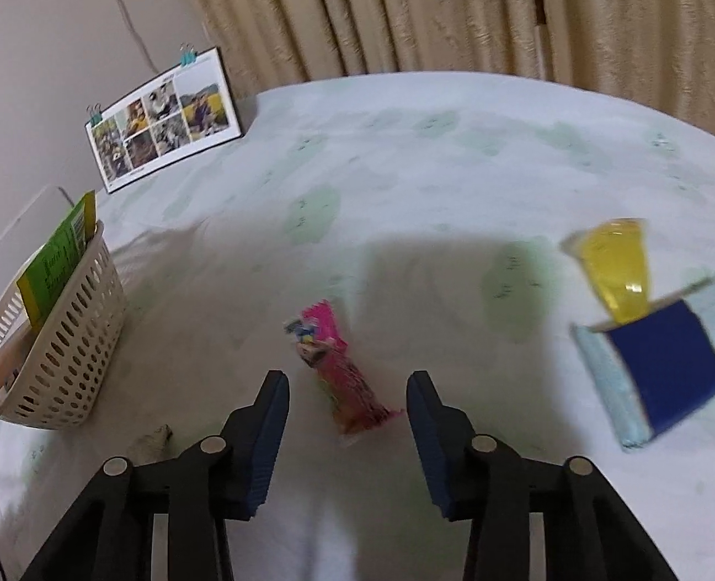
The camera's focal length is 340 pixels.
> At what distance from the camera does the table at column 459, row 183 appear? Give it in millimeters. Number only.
227
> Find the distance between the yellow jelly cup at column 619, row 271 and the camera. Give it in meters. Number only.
0.129
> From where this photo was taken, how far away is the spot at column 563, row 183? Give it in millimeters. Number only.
204
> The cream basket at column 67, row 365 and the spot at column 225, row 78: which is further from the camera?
spot at column 225, row 78
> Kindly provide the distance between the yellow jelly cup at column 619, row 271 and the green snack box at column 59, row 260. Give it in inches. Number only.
11.6
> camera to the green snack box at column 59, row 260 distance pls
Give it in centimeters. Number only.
13.4
